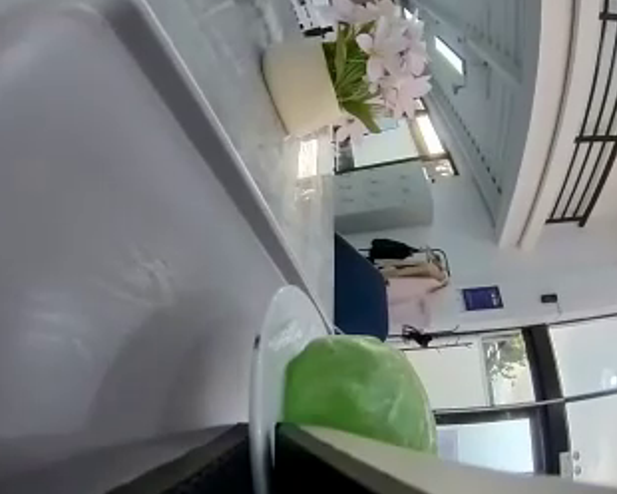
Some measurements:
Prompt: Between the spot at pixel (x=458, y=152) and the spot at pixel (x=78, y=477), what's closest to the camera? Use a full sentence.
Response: Between the spot at pixel (x=458, y=152) and the spot at pixel (x=78, y=477), the one more in the foreground is the spot at pixel (x=78, y=477).

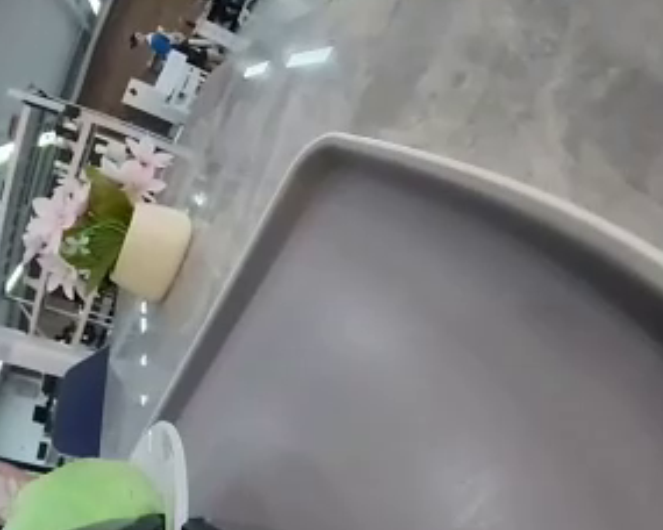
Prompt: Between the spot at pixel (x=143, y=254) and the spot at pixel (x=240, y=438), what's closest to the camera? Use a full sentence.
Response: Between the spot at pixel (x=143, y=254) and the spot at pixel (x=240, y=438), the one more in the foreground is the spot at pixel (x=240, y=438).

